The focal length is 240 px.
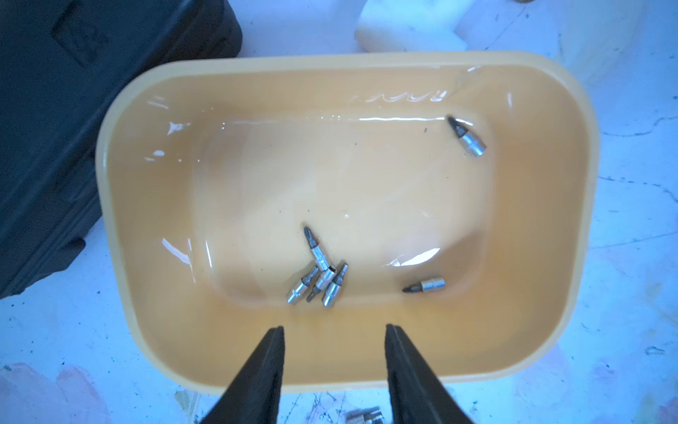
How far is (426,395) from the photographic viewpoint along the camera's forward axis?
6.2cm

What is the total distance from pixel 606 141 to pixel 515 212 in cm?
10.0

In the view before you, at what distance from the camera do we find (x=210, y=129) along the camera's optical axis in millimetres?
166

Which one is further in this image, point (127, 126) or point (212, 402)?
point (212, 402)

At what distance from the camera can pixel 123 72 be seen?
10.9 centimetres

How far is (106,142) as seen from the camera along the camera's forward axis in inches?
4.32

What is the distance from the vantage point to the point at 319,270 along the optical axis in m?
0.19

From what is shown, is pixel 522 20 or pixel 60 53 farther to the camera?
pixel 522 20

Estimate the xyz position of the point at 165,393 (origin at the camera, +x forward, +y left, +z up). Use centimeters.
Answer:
(21.0, 14.9, -15.5)

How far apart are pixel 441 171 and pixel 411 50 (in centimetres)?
8.2

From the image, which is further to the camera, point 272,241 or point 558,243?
point 272,241

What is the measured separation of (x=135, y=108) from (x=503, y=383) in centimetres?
33.2

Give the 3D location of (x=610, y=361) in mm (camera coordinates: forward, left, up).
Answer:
(215, -250, -131)

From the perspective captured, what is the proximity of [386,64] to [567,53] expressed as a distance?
163 mm

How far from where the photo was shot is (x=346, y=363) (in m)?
0.15

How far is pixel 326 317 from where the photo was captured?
184 millimetres

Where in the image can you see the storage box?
(331, 61)

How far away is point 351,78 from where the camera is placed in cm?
11.8
